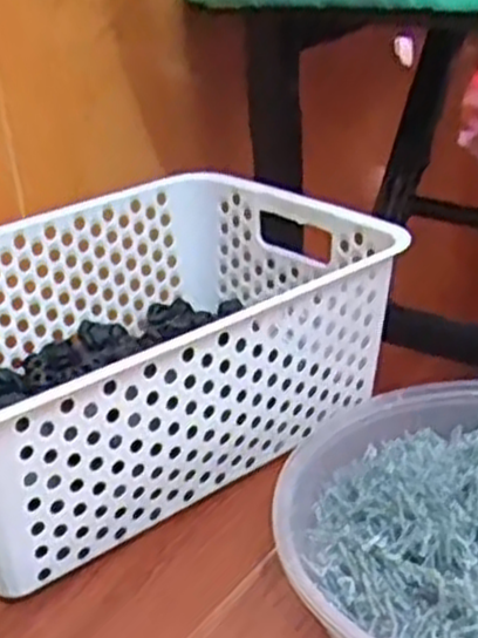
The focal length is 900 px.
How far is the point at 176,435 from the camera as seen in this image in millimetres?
446

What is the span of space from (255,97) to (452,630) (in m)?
0.48

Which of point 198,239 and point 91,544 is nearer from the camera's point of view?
point 91,544

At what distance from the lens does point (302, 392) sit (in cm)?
50.7

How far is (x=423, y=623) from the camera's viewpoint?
38.5 cm

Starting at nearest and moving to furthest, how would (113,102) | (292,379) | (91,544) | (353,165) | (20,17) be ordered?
(91,544) < (292,379) < (20,17) < (113,102) < (353,165)

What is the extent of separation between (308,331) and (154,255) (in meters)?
0.19

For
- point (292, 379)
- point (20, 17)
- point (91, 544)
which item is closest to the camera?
point (91, 544)

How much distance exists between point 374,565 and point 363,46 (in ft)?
2.77

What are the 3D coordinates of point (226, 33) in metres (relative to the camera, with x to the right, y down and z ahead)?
(-0.009, -0.209, 0.708)

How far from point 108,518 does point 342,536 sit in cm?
11.7

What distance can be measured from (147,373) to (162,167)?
1.171ft

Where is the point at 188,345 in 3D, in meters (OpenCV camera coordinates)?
(-0.024, 0.013, 0.431)

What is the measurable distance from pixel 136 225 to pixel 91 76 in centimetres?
12.3

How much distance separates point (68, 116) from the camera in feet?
2.19

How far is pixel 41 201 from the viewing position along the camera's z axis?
66.3cm

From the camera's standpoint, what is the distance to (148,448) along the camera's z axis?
43.7 centimetres

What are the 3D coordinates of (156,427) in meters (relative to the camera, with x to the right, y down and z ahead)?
(-0.040, 0.053, 0.436)

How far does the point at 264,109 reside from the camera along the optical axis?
2.421 feet

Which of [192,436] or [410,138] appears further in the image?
[410,138]

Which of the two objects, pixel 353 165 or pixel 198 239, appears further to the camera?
pixel 353 165

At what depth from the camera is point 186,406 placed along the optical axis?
444 mm

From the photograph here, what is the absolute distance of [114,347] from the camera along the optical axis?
1.884 ft
